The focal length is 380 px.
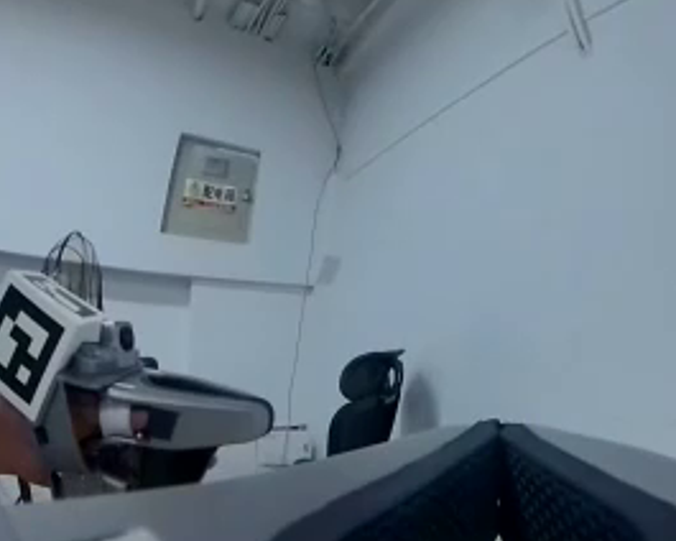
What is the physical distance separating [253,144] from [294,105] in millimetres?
365

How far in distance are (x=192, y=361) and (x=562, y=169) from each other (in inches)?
75.59

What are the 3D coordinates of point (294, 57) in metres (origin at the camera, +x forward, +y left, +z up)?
(2.413, 0.352, 1.345)

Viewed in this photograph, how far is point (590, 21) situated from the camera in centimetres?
82.3

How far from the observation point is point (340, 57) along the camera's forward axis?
242.8 cm

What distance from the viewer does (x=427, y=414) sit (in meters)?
1.36

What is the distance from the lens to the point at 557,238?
2.953ft

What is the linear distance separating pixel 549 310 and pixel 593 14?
0.90 metres

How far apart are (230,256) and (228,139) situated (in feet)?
2.13

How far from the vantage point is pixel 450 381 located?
1265 mm

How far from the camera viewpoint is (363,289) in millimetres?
1877

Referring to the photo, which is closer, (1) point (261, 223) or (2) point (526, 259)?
(2) point (526, 259)

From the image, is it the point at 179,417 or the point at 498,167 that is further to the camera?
the point at 498,167

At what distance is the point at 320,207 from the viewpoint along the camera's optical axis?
7.756ft

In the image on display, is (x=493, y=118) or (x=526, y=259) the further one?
(x=493, y=118)

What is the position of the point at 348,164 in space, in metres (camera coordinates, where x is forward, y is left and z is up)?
(2.211, -0.039, 0.596)

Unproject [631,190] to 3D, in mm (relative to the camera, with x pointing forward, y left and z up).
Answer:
(704, -664, 188)

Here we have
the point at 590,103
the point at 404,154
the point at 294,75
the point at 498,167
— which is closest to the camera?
the point at 590,103

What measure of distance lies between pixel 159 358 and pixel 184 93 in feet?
4.54

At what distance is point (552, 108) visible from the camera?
3.097ft

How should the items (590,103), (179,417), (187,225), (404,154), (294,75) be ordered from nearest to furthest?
(179,417) → (590,103) → (404,154) → (187,225) → (294,75)

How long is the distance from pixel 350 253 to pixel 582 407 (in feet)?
4.68

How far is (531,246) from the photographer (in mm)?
982
